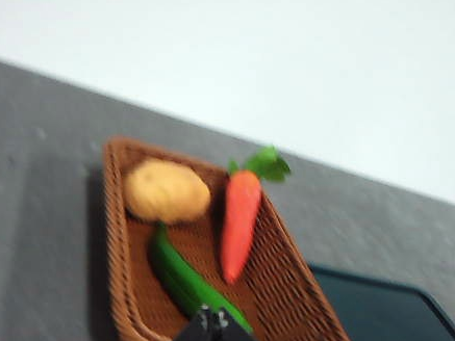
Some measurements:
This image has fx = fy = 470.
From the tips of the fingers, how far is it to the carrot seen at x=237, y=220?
36.0 cm.

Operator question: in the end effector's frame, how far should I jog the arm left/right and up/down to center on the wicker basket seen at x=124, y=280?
6.1 cm to the left; 7.5 cm down.

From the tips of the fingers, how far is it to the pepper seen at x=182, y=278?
26.6 cm.

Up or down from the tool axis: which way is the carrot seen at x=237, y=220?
Down.

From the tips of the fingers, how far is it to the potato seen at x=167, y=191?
34.1 cm.

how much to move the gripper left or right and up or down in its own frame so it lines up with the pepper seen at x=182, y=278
2.6 cm to the left; 10.6 cm down.

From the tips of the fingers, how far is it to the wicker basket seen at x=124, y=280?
20.1 cm.

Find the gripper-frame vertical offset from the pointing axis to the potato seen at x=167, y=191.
5.7 cm down.

